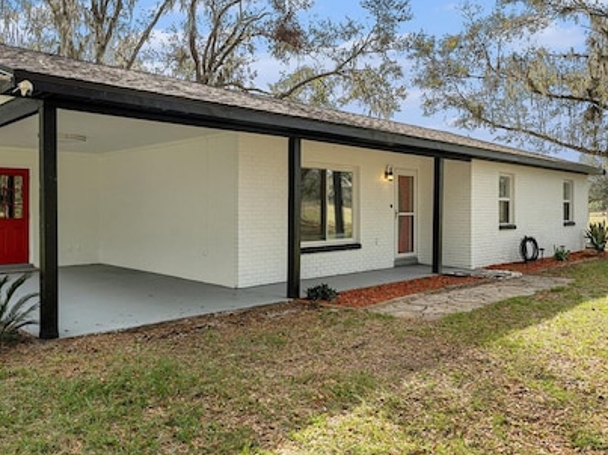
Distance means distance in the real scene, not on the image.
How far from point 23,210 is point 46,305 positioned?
19.6ft

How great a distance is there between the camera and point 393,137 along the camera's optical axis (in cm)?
825

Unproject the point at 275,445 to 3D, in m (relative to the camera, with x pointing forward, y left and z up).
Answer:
(3.04, 0.18, -1.29)

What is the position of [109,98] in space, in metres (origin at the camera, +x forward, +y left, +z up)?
(4.58, 1.87, 1.24)

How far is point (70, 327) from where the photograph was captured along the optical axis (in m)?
5.24

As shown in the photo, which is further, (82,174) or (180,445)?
(82,174)

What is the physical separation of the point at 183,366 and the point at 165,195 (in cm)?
516

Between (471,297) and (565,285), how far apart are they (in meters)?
2.34

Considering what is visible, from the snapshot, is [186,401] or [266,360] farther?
[266,360]

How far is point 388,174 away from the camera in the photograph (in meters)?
10.3

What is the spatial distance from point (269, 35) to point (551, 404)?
16.9m

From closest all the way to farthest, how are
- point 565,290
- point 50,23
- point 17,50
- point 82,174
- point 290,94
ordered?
1. point 17,50
2. point 565,290
3. point 82,174
4. point 50,23
5. point 290,94

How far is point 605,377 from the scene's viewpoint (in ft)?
14.9

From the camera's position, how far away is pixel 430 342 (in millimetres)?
5361

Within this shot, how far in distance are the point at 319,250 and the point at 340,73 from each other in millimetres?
12037

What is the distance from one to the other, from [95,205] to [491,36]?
14.4 m

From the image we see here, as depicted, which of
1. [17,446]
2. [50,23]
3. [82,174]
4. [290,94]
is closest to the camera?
[17,446]

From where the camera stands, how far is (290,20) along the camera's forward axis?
17992mm

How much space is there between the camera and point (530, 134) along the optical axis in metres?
19.7

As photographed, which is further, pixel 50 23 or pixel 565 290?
pixel 50 23

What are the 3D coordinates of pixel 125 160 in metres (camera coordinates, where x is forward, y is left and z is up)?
(9.77, 3.61, 1.36)

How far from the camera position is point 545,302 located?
7.66 metres

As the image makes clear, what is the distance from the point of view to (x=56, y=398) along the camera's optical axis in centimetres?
349
